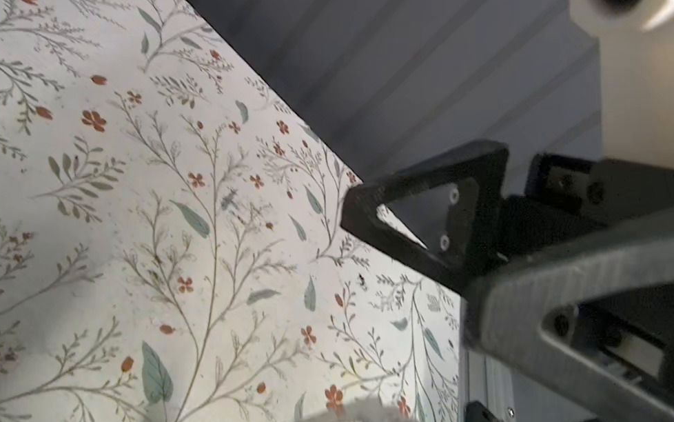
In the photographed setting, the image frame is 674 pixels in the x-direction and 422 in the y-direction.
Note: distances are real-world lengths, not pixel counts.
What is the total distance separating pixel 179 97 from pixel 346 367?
0.249 meters

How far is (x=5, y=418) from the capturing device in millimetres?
199

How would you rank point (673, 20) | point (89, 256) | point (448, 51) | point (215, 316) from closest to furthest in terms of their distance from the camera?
point (673, 20) → point (89, 256) → point (215, 316) → point (448, 51)

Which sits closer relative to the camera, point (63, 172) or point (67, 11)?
point (63, 172)

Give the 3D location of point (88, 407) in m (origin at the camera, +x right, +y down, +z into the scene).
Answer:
(-0.123, 0.091, 0.224)

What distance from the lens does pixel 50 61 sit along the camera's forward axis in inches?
12.39

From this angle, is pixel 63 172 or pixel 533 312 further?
pixel 63 172

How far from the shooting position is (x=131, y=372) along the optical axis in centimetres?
24.7

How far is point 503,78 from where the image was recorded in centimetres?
49.8

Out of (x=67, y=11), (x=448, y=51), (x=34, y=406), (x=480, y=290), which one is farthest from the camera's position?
(x=448, y=51)

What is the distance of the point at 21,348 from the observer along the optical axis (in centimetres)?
21.6

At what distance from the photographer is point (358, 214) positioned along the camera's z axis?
18.4 cm

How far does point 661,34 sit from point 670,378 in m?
0.093

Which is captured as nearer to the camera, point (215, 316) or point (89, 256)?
point (89, 256)

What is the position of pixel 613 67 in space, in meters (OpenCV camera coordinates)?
(0.092, -0.045, 0.159)

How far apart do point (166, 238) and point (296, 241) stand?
122mm

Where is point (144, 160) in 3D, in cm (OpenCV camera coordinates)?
(-13.8, -3.4, 32.8)

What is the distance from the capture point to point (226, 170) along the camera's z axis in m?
0.382

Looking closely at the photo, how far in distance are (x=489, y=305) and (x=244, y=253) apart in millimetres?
269

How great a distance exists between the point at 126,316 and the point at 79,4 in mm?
249

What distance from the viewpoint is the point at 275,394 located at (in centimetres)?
30.5

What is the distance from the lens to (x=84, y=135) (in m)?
0.304
